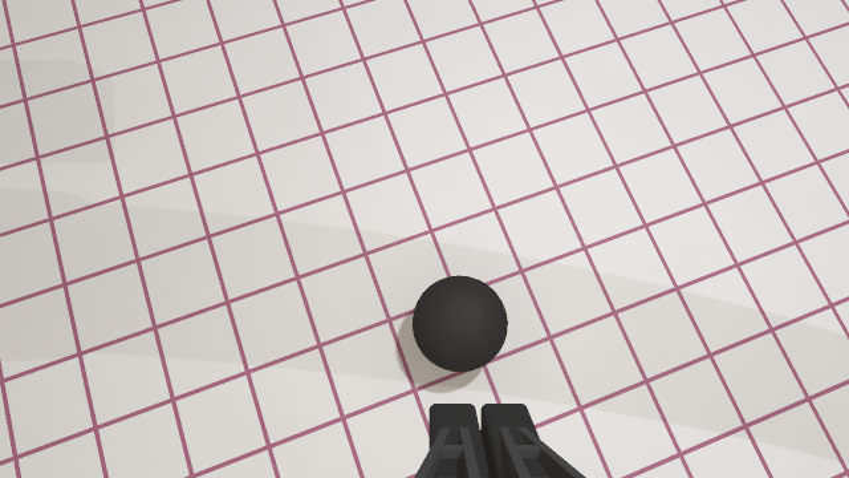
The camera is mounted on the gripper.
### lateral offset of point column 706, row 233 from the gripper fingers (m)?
Right: 0.136 metres

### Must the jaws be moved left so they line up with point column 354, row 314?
Yes

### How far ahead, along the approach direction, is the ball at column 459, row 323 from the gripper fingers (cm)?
12.8 centimetres

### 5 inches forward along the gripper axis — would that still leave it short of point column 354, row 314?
Yes

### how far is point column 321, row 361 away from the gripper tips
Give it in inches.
6.9 inches

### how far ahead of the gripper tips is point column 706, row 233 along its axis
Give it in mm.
193 millimetres

